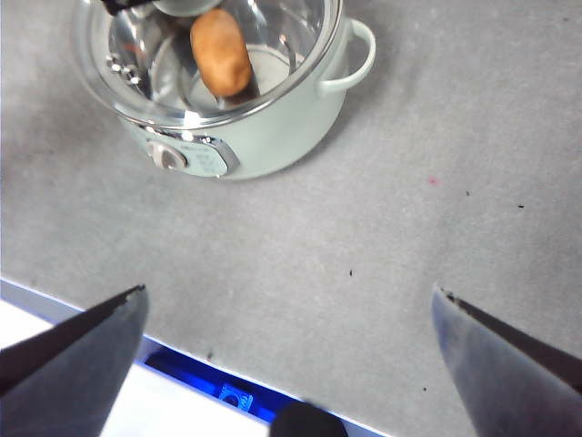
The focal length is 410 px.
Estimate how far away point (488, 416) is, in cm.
10.4
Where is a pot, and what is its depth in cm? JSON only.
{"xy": [265, 137], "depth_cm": 37.6}
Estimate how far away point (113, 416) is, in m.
0.403
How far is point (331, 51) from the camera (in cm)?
35.3
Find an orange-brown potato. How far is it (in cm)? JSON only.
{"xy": [220, 51], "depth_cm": 38.8}
